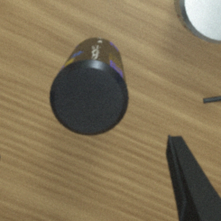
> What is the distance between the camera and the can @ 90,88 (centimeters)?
21.4 centimeters.
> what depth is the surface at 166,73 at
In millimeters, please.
347 millimeters.
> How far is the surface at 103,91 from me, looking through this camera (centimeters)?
21.4 centimeters.
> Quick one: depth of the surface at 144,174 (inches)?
15.2 inches.
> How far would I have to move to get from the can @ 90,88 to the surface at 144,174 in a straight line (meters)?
0.200 meters.
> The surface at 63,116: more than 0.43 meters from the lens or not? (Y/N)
N.
